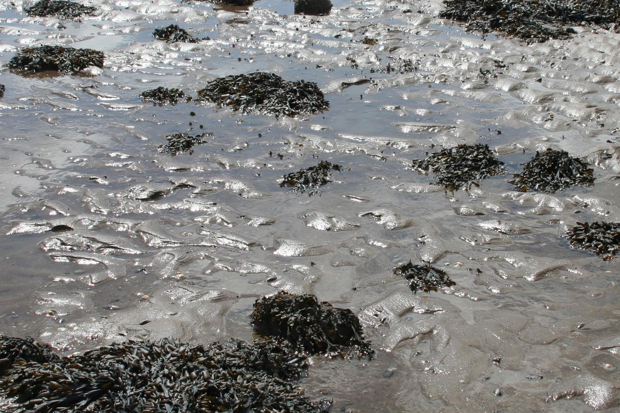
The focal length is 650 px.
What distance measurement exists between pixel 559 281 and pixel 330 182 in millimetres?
2431

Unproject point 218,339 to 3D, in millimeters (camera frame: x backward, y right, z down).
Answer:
(-4816, -645, 944)

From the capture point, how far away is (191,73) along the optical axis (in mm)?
9103

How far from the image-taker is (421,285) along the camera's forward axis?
5.22 m

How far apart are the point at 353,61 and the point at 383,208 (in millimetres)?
3790

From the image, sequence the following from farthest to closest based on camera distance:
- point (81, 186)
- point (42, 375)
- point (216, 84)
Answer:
point (216, 84), point (81, 186), point (42, 375)

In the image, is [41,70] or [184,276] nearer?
[184,276]

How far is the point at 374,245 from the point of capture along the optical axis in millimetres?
5719

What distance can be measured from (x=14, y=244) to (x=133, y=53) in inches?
188

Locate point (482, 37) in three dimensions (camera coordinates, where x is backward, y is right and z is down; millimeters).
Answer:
(-10208, 2781, -2722)

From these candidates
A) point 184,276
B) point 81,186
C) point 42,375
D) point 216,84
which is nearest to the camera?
point 42,375

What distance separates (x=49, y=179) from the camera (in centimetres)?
666

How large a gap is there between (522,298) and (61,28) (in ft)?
28.5

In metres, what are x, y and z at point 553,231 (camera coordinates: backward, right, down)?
(-5.86, 2.23, 0.23)

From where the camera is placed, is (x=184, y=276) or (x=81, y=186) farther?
(x=81, y=186)

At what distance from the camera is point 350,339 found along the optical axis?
4.64m

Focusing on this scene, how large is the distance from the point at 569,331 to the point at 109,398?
320cm

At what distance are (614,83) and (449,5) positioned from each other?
377 centimetres

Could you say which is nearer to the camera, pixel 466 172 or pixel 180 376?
pixel 180 376

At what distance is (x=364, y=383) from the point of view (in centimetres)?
437

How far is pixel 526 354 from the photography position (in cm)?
456

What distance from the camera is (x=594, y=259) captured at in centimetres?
547

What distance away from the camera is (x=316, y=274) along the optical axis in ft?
17.8
